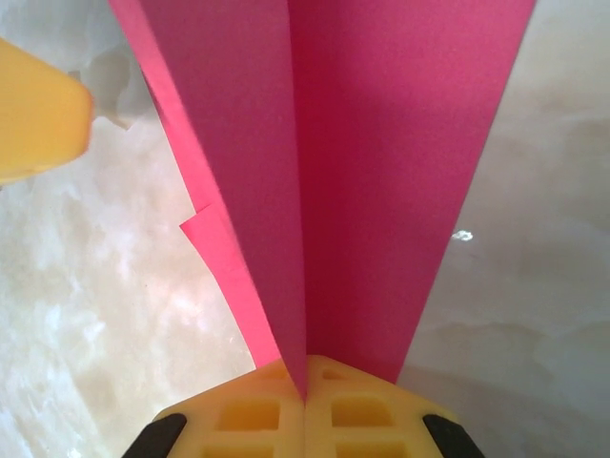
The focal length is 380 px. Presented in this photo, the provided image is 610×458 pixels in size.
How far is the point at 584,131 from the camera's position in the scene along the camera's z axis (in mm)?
67

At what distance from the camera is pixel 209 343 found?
11.3 cm

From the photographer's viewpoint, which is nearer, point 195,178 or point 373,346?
point 373,346

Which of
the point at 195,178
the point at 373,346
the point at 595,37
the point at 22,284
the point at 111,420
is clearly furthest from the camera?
the point at 22,284

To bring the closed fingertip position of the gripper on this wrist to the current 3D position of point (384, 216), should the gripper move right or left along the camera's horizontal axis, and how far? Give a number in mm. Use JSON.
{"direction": "right", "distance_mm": 17}

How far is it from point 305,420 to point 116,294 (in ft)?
0.330

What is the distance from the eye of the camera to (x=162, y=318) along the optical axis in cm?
12.3

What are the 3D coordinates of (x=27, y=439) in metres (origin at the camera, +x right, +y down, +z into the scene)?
(-0.129, 0.095, 0.172)

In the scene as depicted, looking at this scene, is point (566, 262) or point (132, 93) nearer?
point (566, 262)

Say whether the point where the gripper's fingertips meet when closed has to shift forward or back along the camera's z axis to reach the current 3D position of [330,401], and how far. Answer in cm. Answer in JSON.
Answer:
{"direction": "back", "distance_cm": 2.5}

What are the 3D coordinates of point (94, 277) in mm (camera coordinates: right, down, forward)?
(-80, 17, 142)

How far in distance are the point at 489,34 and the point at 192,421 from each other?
0.090 metres

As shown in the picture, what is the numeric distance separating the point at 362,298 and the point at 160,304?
72mm

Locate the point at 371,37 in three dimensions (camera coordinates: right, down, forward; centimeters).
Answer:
(1.5, -4.3, 8.2)

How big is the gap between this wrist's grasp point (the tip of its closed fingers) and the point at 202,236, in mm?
50

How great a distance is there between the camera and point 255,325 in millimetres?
103

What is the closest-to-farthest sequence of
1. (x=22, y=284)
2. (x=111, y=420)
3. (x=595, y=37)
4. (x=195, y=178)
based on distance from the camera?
(x=595, y=37) < (x=195, y=178) < (x=111, y=420) < (x=22, y=284)

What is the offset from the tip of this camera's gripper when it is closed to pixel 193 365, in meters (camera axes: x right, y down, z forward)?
(-0.036, 0.006, 0.024)

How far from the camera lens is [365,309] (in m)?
0.087

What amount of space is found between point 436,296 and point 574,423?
3.3cm

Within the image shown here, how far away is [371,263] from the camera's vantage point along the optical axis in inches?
3.40

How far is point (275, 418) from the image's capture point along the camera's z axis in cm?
7.1

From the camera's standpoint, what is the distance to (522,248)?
0.236 feet

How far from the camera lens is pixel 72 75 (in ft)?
0.480

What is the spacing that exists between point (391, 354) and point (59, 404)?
151 millimetres

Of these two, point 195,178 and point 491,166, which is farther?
point 195,178

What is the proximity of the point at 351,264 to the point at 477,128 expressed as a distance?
1.56 inches
